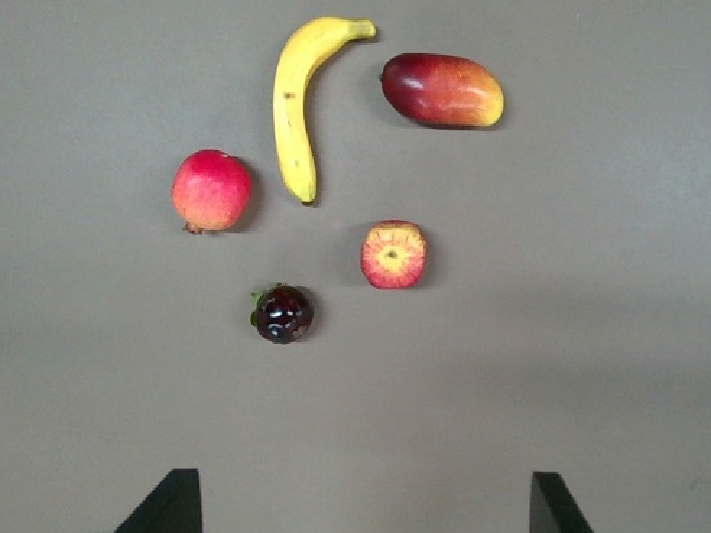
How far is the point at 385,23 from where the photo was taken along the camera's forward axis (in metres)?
0.58

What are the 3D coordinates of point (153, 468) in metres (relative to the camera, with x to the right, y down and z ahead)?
(-0.233, 0.235, 0.658)

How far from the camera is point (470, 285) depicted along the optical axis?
60.0 centimetres

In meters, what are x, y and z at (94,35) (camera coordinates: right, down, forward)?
(-0.269, -0.239, 0.611)

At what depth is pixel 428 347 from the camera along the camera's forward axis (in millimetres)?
612

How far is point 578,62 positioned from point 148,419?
0.61m

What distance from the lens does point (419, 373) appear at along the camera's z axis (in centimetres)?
61.6

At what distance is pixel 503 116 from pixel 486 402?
310 mm

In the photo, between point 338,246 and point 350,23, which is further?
point 338,246

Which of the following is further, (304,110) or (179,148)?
(179,148)

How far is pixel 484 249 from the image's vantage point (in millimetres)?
595

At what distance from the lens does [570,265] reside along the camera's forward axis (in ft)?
1.93

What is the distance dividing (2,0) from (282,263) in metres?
0.39

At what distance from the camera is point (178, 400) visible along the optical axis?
64.6 cm

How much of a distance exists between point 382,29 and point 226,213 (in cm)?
24.6

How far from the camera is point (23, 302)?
2.132 feet

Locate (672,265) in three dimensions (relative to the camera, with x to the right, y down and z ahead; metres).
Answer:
(0.341, -0.002, 0.576)

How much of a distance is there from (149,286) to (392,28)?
1.244ft

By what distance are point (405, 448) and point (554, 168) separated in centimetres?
34.9

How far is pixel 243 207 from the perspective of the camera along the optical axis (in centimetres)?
57.9

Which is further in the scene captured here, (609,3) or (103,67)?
(103,67)
